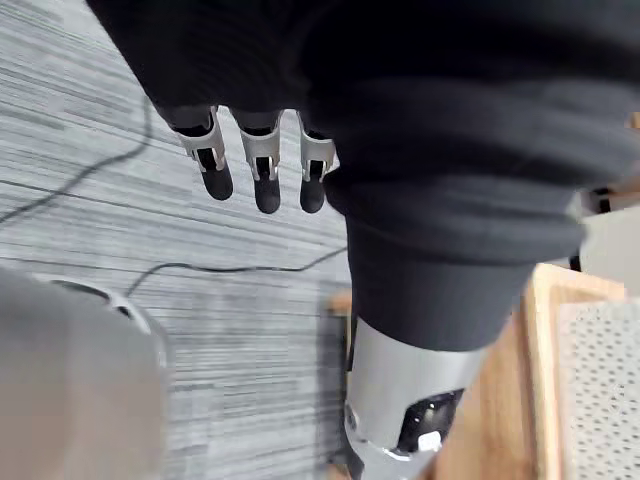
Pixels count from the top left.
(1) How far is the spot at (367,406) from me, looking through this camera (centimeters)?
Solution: Roughly 9.2 cm.
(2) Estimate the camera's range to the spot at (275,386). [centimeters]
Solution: Roughly 66.9 cm.
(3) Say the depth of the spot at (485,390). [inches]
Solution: Roughly 17.2 in.
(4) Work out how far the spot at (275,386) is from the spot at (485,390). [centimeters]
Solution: Roughly 42.5 cm.
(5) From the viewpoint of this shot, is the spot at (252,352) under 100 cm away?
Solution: Yes.
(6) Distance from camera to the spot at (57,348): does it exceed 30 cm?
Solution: No.
